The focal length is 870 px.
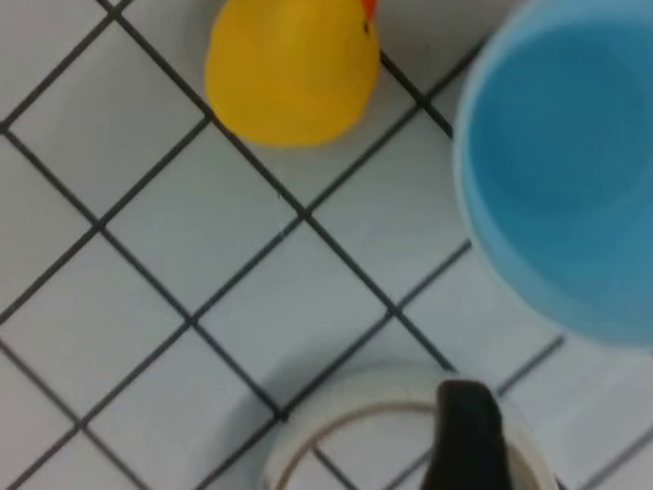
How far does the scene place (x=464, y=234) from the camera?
0.278 metres

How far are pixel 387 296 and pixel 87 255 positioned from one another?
9.7 centimetres

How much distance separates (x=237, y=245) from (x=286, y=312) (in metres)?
0.027

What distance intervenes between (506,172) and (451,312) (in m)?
0.048

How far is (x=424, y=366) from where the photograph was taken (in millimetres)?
283

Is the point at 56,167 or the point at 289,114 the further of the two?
the point at 56,167

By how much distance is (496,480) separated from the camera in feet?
0.280

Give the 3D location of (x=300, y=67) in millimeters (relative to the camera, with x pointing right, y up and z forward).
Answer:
(-7, 51, 252)

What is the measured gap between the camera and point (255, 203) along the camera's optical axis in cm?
28.1

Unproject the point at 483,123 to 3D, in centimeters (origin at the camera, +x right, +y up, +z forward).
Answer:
(4.9, 3.8, 27.3)

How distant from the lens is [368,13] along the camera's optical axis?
0.821 feet

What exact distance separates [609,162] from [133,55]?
153 millimetres

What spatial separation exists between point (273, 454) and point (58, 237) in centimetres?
9.8

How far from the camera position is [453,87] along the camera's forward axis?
0.893 feet

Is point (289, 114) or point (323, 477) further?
point (323, 477)

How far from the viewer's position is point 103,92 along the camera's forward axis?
28.0cm

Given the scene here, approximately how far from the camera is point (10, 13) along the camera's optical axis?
0.279 metres

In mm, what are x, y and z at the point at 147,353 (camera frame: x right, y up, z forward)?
(-58, -35, 289)

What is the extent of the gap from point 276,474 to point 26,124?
0.447 ft

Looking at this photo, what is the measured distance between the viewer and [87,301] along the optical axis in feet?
0.945

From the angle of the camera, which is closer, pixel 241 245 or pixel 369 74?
pixel 369 74
